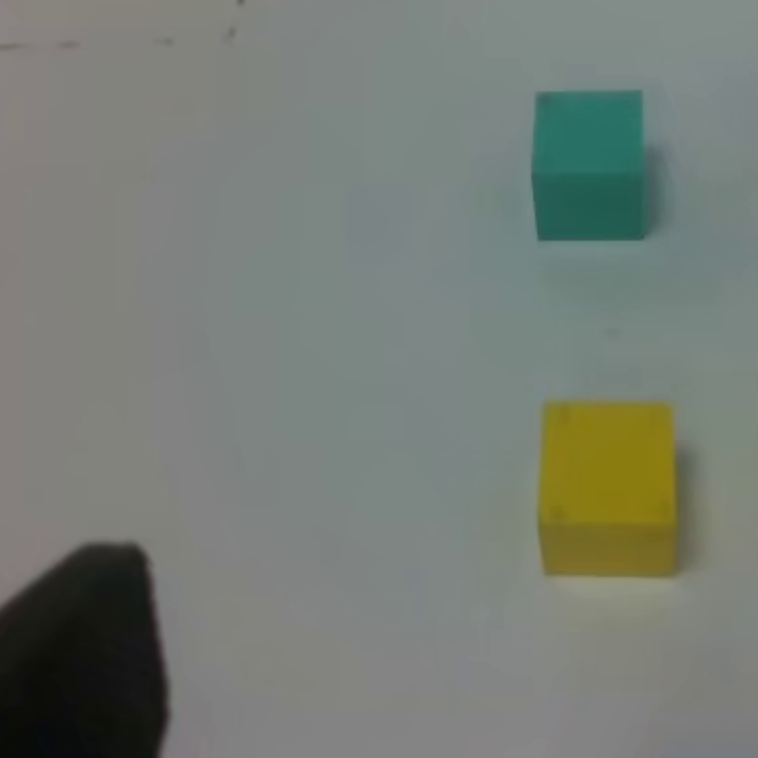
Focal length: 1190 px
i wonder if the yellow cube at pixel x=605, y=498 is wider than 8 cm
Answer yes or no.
No
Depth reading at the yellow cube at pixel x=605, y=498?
33.6 cm
